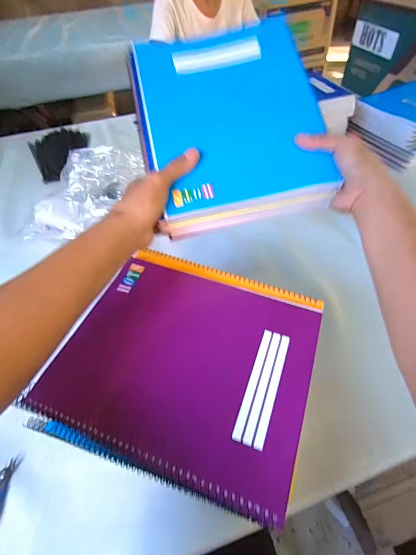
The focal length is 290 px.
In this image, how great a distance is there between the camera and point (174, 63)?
371mm

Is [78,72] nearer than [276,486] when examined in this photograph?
No

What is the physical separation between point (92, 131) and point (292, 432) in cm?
112.3

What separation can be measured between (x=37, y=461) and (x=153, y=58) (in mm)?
542

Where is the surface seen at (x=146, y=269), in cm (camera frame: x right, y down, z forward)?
(-7.8, -1.0, 37.6)

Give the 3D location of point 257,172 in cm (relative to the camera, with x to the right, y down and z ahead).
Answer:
(6.3, -13.3, 37.4)

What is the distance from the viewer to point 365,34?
1016 mm

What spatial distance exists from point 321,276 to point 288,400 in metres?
0.329

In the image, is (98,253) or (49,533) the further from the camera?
(49,533)

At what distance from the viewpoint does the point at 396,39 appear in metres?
0.934

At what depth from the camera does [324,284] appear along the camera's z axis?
0.538 meters

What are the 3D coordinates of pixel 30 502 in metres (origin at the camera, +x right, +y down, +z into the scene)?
(-0.221, 0.280, 0.367)

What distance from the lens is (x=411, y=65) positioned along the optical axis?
3.029 feet

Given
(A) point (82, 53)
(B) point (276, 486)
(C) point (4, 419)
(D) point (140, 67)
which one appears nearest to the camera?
(B) point (276, 486)

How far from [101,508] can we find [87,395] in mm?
178

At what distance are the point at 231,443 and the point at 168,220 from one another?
22.5 cm

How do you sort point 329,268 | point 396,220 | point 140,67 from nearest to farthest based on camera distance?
point 396,220
point 140,67
point 329,268

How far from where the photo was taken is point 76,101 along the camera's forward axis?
2.107 metres

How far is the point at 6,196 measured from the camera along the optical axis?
84.1cm

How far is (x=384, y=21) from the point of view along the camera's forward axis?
3.113 feet

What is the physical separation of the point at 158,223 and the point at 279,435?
0.776 feet

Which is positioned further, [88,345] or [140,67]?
[140,67]

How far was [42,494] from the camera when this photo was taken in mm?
373
